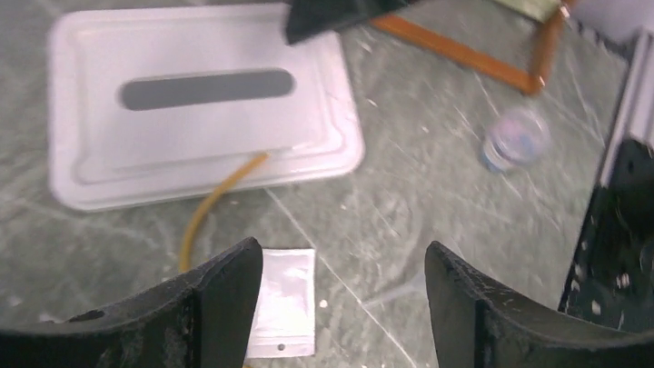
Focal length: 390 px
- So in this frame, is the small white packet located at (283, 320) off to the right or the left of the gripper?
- left
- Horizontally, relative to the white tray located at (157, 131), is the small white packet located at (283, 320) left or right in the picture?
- right
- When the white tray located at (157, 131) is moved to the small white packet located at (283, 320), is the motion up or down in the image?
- down
